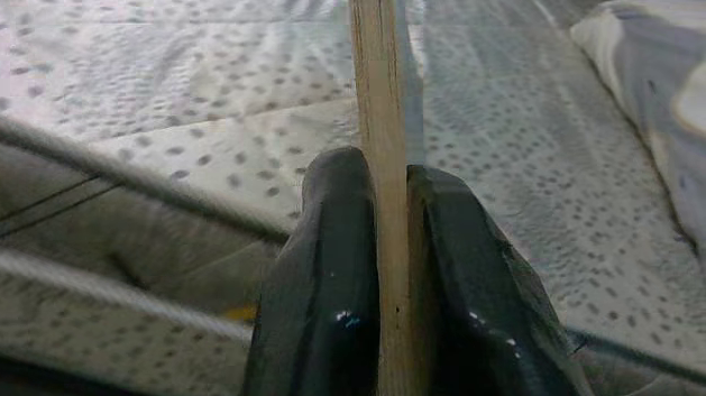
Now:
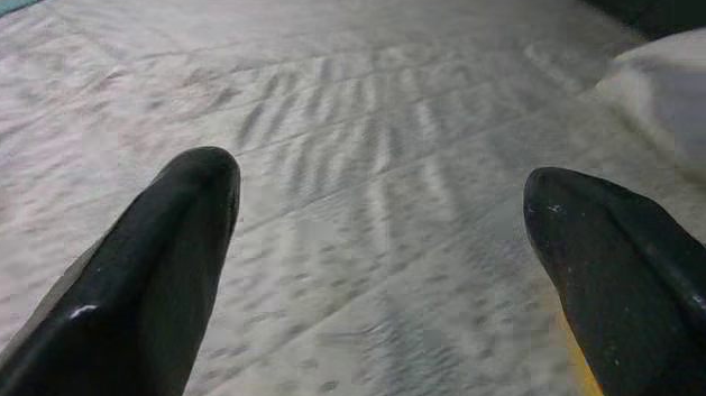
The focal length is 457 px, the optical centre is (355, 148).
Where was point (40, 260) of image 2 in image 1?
out of view
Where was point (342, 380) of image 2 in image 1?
[307, 151]
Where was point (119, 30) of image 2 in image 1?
out of view
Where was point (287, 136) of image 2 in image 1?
out of view
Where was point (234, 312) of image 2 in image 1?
[219, 76]
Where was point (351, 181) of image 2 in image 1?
[340, 18]
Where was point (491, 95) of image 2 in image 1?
[480, 1]
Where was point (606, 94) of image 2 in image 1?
[579, 35]
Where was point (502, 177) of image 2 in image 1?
[473, 62]
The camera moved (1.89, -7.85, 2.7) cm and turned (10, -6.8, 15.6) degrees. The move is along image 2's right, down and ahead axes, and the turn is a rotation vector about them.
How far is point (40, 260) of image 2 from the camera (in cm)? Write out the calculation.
Same point in image 1: out of view, so can't triangulate
Depth by eye ~ 31.4 cm
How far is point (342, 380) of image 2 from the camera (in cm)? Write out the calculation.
Same point in image 1: (307, 151)
Lens distortion: small
With the camera's turn undone = (307, 151) rotated by (-10, 6.8, -15.6) degrees = (374, 236)
Shift in y = 236 - 380 = -144 px
Pixels from centre = 236 - 148 = 88 px
Depth = (focal length * move down - pixels from centre * move ahead) / shift = (457 * (-7.85) - 88 * 2.7) / (-144) = (-3587.45 - 237.6) / (-144) = -3825.05 / (-144) = 26.6 cm
